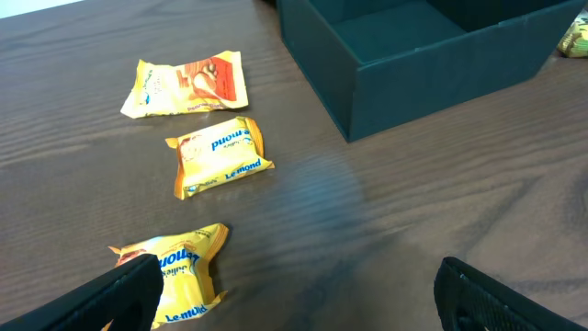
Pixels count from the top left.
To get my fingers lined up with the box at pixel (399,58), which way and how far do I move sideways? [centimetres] Right 7.1 cm.
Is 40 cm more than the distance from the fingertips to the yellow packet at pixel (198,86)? Yes.
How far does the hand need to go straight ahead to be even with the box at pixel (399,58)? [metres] 0.144 m.
